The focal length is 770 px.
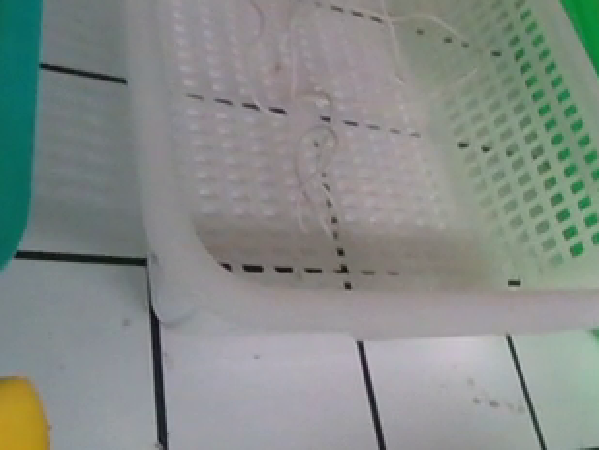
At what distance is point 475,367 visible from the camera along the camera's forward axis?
0.404 metres

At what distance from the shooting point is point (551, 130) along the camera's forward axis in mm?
416

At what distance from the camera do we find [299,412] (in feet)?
1.134

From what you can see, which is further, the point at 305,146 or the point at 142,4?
the point at 305,146

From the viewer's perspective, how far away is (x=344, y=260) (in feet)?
1.293

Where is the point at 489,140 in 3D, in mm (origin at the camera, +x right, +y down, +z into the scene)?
(114, -50, 448)

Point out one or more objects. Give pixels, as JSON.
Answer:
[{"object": "whitish cable", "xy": [322, 132]}, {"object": "white basket", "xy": [398, 291]}]

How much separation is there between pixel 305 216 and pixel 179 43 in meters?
0.117

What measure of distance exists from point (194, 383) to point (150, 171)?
0.120 m

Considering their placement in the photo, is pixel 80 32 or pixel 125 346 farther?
pixel 80 32

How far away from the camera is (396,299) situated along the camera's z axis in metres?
0.261

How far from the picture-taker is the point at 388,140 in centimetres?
45.5

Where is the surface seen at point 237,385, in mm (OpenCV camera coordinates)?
(-25, 66, 339)

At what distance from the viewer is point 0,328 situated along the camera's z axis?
307 mm

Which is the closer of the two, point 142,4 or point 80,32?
point 142,4

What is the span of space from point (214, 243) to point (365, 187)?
103 mm

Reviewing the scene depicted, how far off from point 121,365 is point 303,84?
0.652 feet

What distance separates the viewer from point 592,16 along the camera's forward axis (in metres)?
0.473
